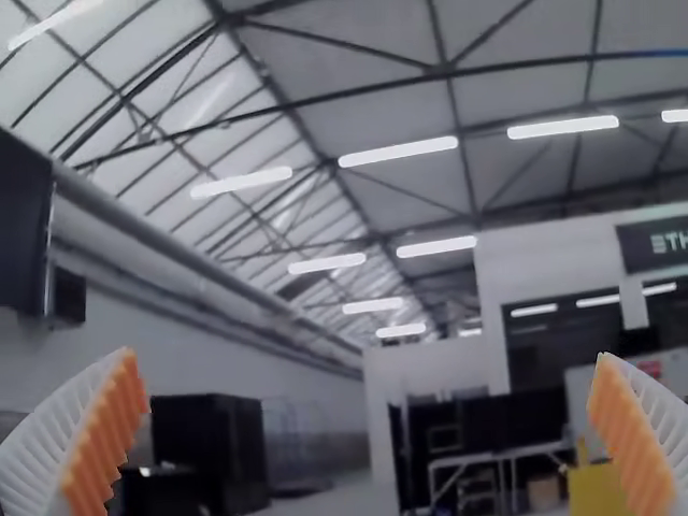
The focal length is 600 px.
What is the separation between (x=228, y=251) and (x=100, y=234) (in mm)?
3062

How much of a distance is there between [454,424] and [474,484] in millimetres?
766

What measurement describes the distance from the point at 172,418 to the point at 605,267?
6034 mm

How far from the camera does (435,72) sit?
6413 mm

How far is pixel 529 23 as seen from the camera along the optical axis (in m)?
5.585

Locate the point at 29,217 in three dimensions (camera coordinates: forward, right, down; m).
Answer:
(5.212, -3.571, -0.535)

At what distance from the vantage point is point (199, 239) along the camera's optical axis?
923.4 centimetres

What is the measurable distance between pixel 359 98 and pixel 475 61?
1.489 meters

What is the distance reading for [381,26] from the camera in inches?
223.50

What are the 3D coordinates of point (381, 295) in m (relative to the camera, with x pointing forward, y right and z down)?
(10.883, 0.186, 0.479)

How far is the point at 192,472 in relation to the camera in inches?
264.88

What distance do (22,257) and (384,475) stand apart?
6.886 meters

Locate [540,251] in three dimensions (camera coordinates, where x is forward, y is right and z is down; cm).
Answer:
(779.1, 229.6, -24.2)

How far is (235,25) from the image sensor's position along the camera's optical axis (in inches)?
213.77

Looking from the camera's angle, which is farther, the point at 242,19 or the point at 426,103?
the point at 426,103

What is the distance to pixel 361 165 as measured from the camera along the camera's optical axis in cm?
834.0

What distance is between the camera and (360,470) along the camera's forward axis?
10.217 meters

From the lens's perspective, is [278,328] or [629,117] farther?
[278,328]

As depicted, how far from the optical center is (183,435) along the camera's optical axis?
702.6cm

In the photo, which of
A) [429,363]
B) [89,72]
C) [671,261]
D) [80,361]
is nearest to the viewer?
[89,72]

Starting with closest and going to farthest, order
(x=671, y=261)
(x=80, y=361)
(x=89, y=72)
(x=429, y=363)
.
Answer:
(x=89, y=72) < (x=80, y=361) < (x=671, y=261) < (x=429, y=363)

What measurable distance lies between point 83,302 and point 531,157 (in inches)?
250.82
